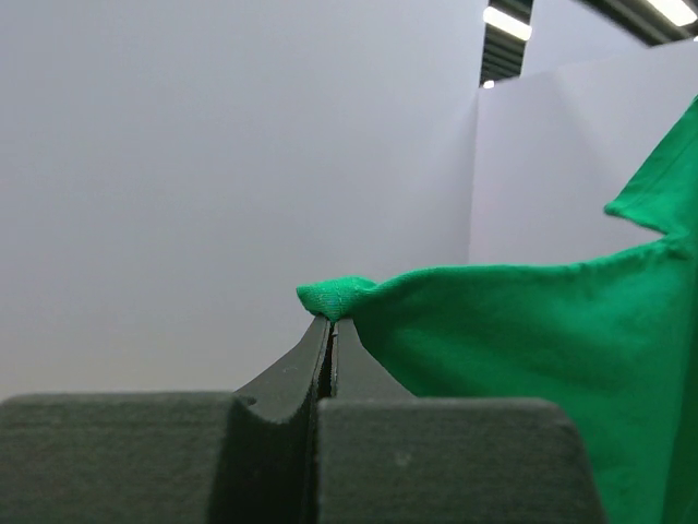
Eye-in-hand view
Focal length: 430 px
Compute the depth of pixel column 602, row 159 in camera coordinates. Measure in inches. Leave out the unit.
31.2
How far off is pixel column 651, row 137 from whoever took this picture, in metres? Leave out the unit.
0.721
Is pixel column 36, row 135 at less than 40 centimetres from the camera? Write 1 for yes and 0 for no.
0
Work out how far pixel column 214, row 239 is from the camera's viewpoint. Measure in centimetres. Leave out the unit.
70.2
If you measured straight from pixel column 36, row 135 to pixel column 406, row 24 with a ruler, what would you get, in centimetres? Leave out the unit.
68.0
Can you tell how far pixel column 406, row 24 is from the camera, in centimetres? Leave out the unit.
85.2
